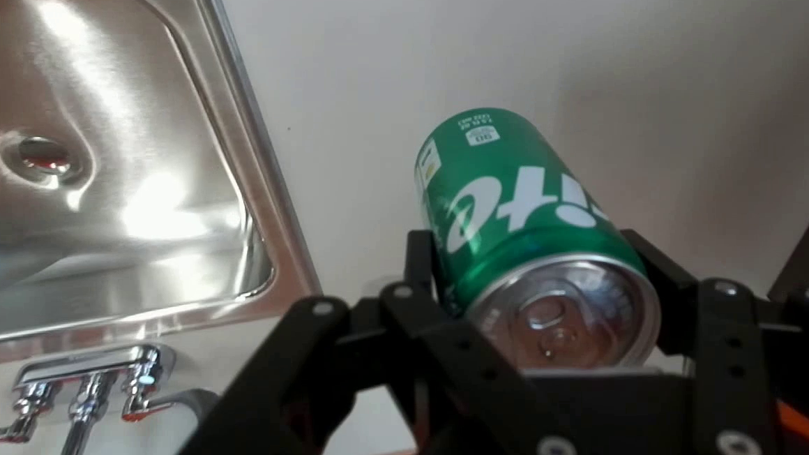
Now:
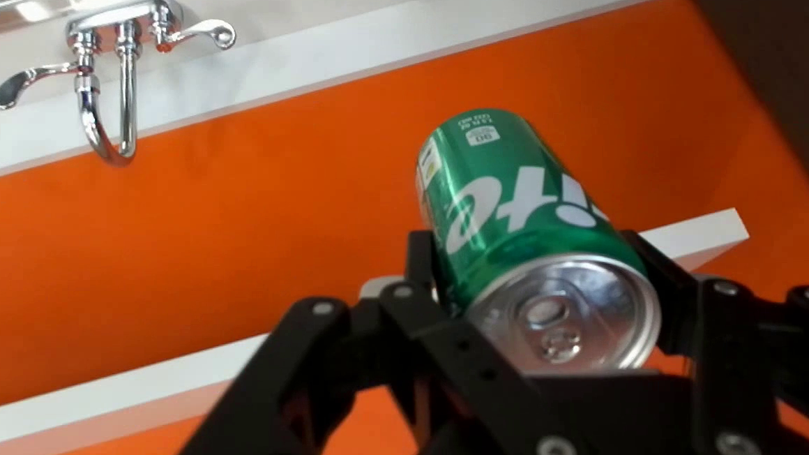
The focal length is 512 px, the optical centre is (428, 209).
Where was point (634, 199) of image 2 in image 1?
out of view
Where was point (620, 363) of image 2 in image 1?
moved
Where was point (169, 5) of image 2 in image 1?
[159, 353]
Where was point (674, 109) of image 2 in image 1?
out of view
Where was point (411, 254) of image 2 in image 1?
on the gripper
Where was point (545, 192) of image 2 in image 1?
moved
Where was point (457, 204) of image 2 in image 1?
moved
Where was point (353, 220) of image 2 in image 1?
out of view
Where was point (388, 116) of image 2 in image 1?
out of view
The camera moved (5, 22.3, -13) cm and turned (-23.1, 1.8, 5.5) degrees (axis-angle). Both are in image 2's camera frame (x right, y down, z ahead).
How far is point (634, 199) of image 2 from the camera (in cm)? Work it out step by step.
In image 1: out of view, so can't triangulate
Depth by eye ≈ 64.3 cm
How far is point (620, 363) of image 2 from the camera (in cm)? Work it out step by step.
In image 1: it moved, so can't triangulate
Depth by eye ≈ 13.7 cm
